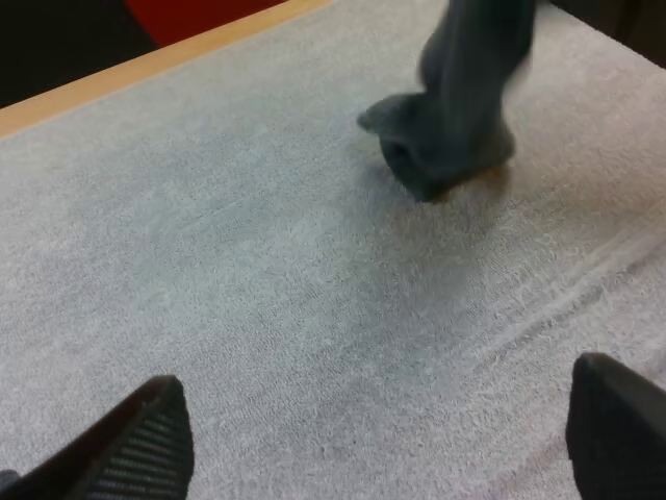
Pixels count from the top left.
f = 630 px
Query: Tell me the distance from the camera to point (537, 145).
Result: 57.8cm
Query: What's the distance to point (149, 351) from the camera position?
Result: 43.5cm
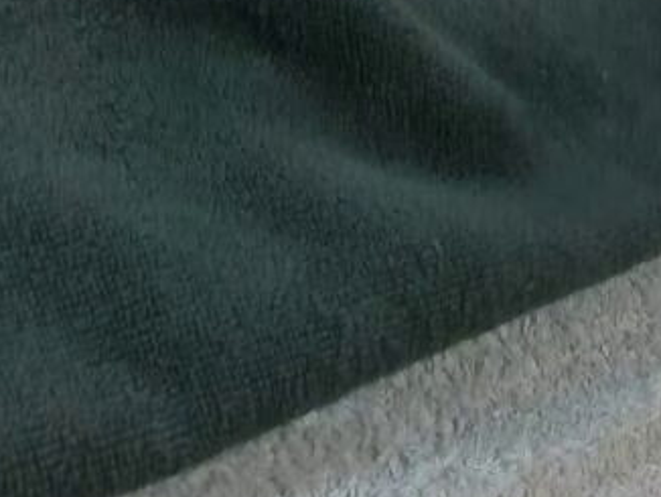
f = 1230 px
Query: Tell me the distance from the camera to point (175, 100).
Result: 27.4cm
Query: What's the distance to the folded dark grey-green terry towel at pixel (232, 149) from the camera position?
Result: 27.5cm
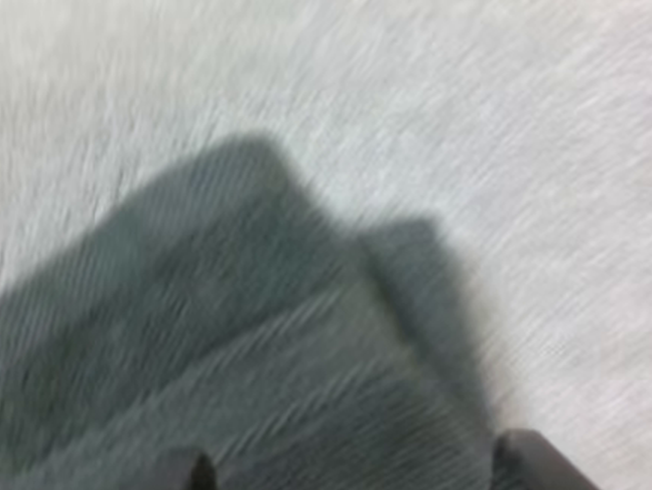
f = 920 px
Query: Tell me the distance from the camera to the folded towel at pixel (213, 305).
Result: 21.8cm
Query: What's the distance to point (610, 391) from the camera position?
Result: 25.6cm
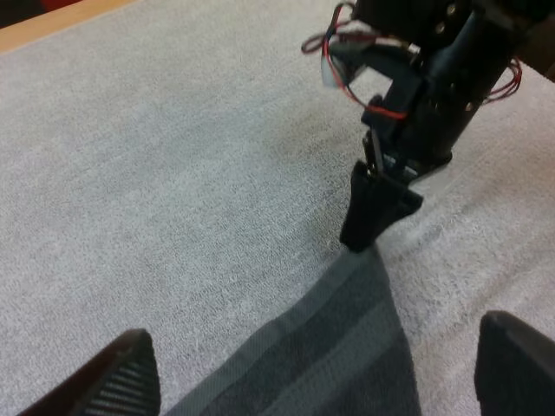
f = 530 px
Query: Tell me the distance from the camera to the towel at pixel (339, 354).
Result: 38.7cm
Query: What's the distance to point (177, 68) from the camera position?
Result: 53.9cm
